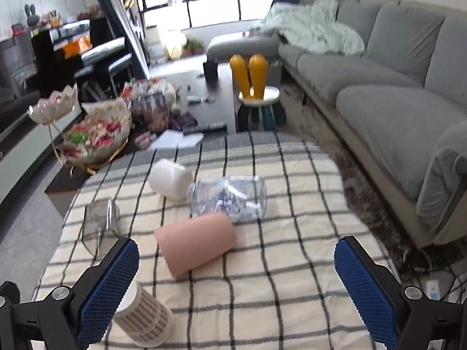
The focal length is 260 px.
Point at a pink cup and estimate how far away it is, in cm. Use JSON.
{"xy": [187, 243], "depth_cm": 32.6}
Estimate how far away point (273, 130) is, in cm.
158.8
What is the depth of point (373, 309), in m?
0.071
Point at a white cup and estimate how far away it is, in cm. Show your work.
Location: (169, 180)
Edge pixels: (164, 195), (176, 163)
Size in pixels = √((176 - 164)² + (195 - 163)²) = 34 px
Actual size ≈ 6.5 cm
Depth = focal length · actual size / size in pixels = 260 · 6.5 / 34 = 49.7 cm
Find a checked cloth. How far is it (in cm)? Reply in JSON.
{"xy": [270, 339], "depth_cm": 25.9}
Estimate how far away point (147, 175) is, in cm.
56.5
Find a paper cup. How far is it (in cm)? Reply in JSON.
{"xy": [148, 322], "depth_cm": 24.3}
